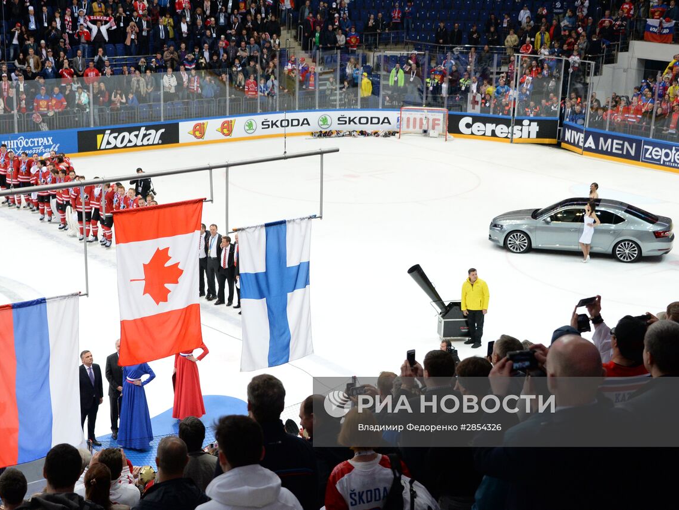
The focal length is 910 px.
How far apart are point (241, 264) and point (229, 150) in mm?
23527

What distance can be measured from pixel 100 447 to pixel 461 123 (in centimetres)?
2764

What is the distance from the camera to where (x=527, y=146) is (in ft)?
117

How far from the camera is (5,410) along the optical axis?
9.05 m

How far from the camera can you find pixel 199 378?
13.8m

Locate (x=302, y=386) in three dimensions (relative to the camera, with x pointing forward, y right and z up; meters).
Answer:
(13.92, -0.56, -2.01)

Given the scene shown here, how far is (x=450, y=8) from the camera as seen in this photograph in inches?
1668

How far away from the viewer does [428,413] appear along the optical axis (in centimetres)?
566

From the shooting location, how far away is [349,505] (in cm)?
502

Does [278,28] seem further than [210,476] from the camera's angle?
Yes

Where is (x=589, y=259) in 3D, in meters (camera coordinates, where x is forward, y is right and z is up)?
(20.80, 5.67, -0.10)

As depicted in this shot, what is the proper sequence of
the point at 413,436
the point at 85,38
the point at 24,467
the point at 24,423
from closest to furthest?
the point at 413,436, the point at 24,423, the point at 24,467, the point at 85,38

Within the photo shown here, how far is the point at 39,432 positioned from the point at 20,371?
690 mm

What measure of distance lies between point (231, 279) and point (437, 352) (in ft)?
37.3

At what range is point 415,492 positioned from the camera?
510cm

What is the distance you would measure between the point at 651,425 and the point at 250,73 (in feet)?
106

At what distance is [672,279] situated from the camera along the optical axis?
760 inches

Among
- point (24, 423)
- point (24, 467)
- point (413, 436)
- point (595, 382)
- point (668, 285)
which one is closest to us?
point (595, 382)

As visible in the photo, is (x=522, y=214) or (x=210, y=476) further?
(x=522, y=214)

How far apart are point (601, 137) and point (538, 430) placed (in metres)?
30.7

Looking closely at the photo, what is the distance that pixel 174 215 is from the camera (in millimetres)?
9578

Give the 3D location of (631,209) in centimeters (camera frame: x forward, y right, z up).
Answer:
(2048, 652, 101)

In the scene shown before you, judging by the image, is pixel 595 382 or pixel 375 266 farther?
pixel 375 266
